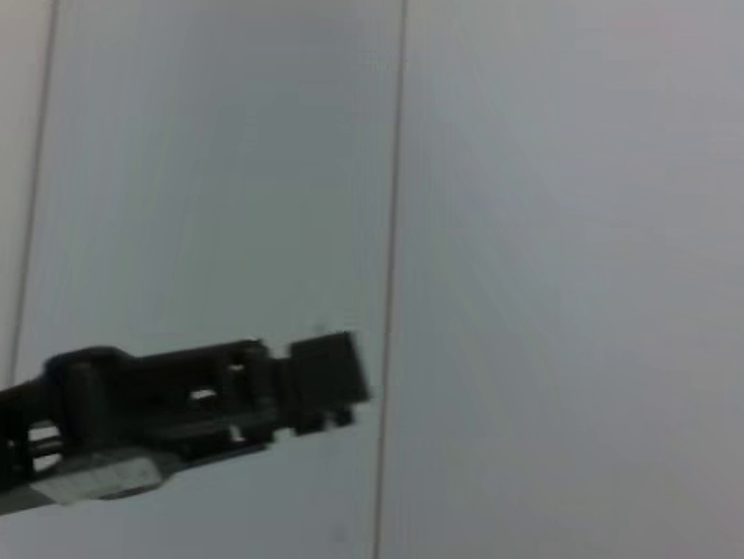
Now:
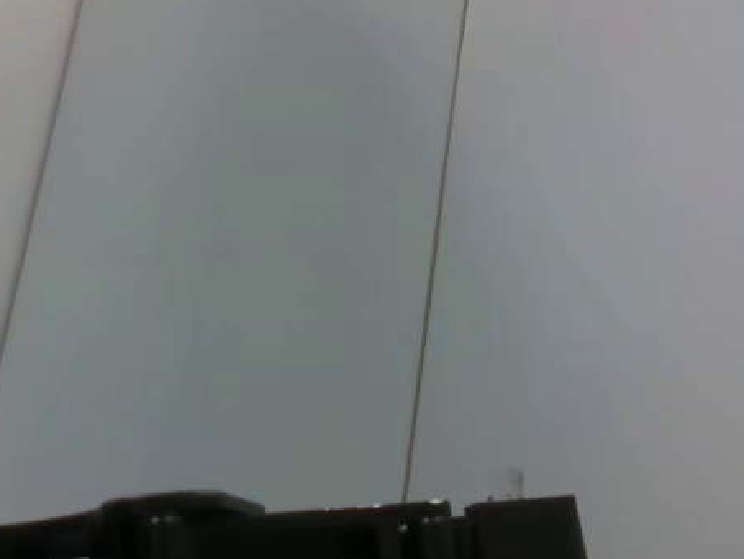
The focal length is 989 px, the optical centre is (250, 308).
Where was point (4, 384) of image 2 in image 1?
[23, 336]
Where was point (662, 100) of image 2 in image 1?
[577, 32]
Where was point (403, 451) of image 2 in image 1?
[374, 363]
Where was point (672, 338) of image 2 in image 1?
[593, 245]
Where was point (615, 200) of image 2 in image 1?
[541, 126]
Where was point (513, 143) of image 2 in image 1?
[452, 80]
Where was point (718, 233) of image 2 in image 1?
[628, 149]
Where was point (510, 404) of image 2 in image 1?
[461, 314]
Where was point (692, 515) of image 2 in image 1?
[613, 395]
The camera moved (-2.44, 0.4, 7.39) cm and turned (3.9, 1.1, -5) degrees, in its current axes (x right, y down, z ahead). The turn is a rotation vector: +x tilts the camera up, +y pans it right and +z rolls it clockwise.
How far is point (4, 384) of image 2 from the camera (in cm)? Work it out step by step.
In image 1: (23, 336)
Lens distortion: small
Without the rotation = (23, 336) rotated by (-3.9, -1.1, 5) degrees = (-2, 383)
Parallax in x = -2 - 4 = -6 px, too small to triangulate
Estimated depth: about 81.7 cm
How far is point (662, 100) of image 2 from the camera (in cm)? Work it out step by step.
In image 1: (577, 32)
Lens distortion: small
Without the rotation = (577, 32) rotated by (-3.9, -1.1, 5) degrees = (571, 133)
Parallax in x = 571 - 662 = -91 px
Pixels from centre = 571 - 250 = 321 px
Depth = (focal length * move right - pixels from centre * move ahead) / parallax = (989 * (-2.44) - 321 * 7.39) / (-91) = (-2413.16 - 2372.19) / (-91) = -4785.35 / (-91) = 52.6 cm
